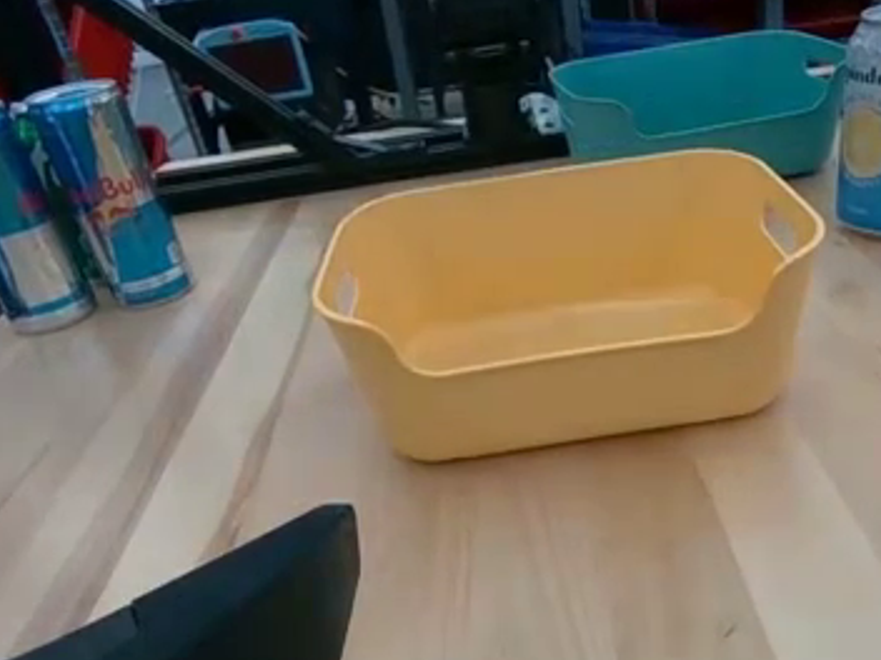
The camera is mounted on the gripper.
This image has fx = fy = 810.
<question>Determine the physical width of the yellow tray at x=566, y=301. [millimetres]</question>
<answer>179 mm</answer>
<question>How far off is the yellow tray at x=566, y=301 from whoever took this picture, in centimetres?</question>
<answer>43.6 cm</answer>
